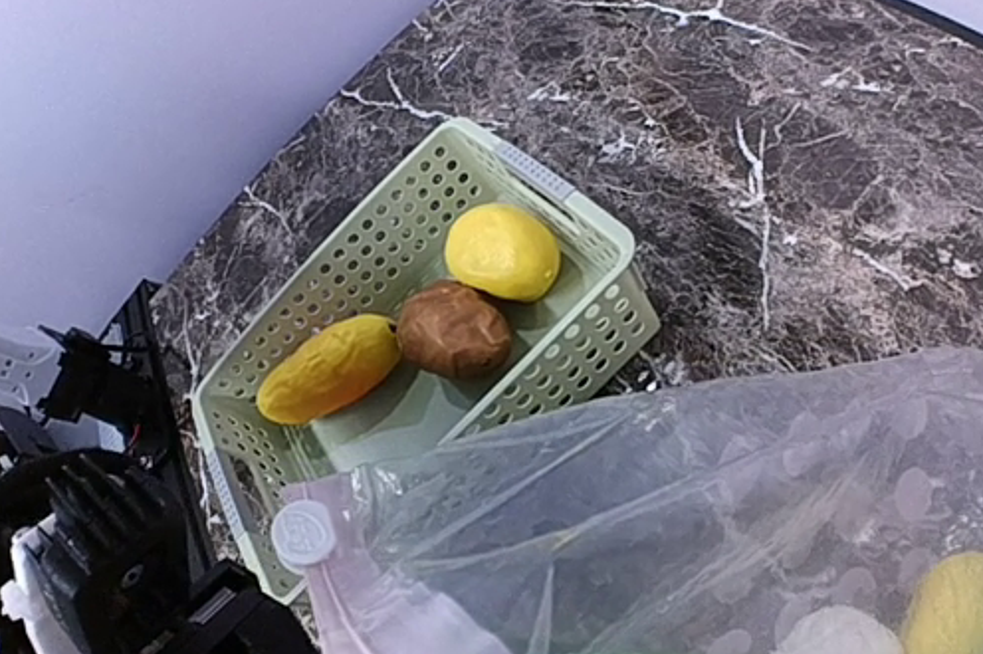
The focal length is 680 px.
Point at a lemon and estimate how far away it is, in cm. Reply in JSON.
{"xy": [502, 250], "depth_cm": 42.4}
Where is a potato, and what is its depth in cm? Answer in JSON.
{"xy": [454, 327], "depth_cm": 41.3}
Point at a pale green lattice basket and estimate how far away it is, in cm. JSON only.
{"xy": [579, 343], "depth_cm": 36.6}
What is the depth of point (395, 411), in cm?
48.4
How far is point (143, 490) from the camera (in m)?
0.134
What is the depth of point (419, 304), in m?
0.430
